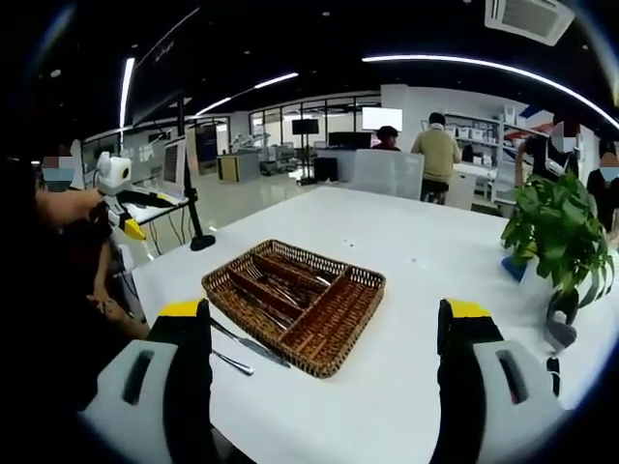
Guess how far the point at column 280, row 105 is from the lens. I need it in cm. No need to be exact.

559 cm from the camera.

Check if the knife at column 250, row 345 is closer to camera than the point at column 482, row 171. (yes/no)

yes

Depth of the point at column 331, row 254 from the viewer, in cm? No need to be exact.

Close to 60 cm.

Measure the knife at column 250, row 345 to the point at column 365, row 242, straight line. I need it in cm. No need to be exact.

Somewhere around 47 cm.

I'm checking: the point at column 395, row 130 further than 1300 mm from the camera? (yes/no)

yes

